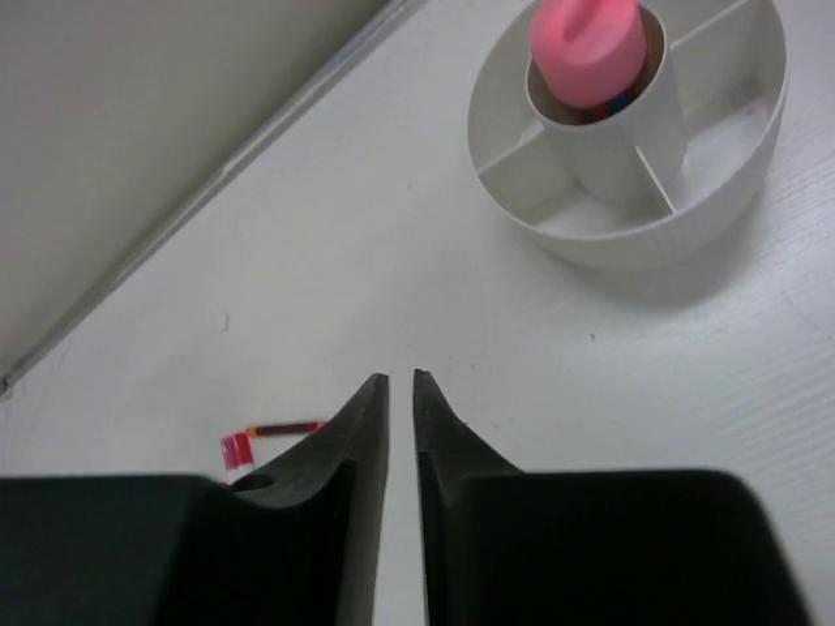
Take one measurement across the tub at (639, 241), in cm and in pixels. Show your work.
Real size: about 14.7 cm
Edges: (469, 136), (776, 136)
Size in pixels = 776 - 469 = 307 px
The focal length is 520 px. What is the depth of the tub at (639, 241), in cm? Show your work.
Depth = focal length * real size / size in pixels = 520 * 14.7 / 307 = 24.9 cm
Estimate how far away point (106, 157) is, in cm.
52.8
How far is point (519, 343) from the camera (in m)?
0.350
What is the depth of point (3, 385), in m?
0.760
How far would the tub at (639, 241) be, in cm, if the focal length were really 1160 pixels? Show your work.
Depth = focal length * real size / size in pixels = 1160 * 14.7 / 307 = 55.5 cm
